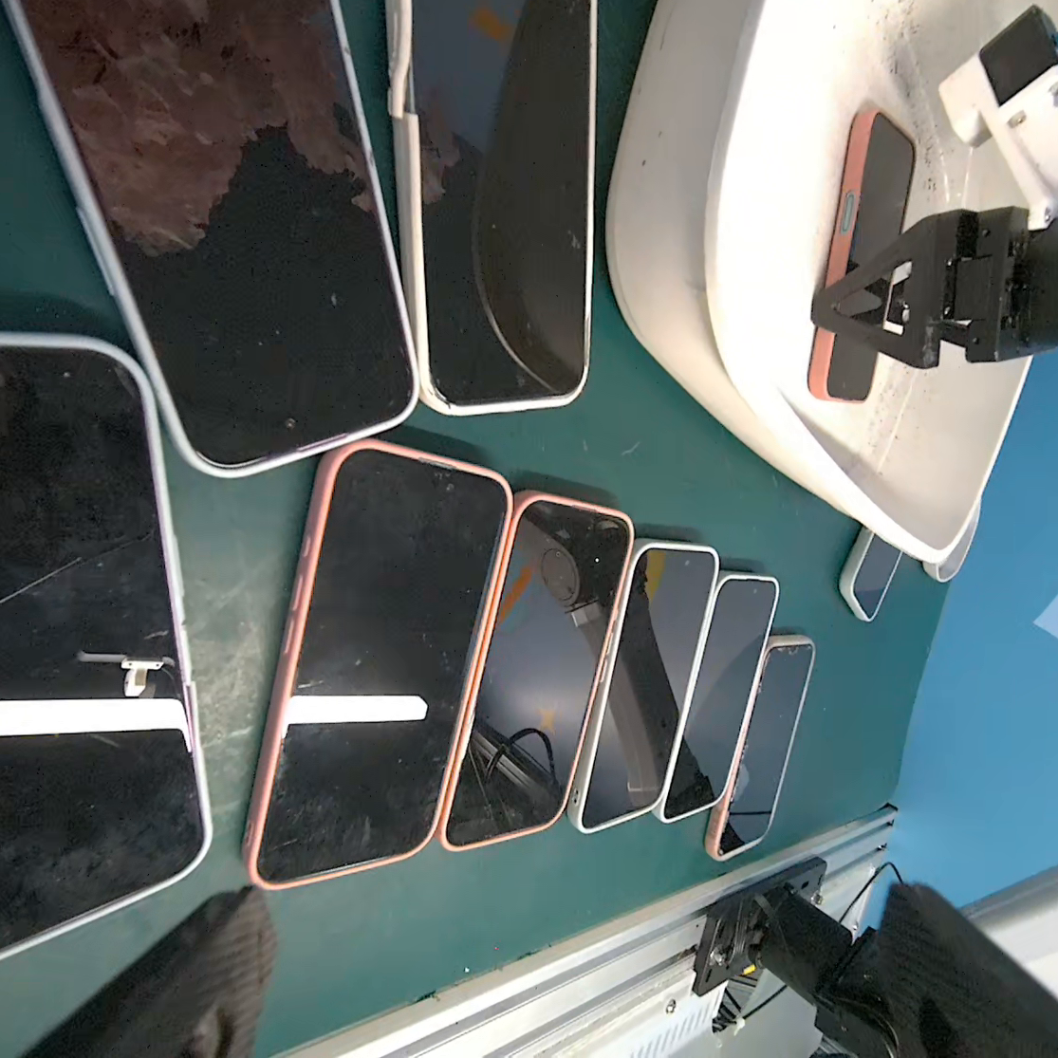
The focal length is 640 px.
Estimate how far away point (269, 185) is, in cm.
17.0
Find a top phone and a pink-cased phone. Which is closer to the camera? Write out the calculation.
Top phone: at (176, 20), depth ≈ 15.0 cm
Pink-cased phone: at (359, 447), depth ≈ 20.2 cm
Compare the depths: 15.0 < 20.2
Closer to the camera: top phone
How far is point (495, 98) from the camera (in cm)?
20.6
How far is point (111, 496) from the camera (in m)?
0.164
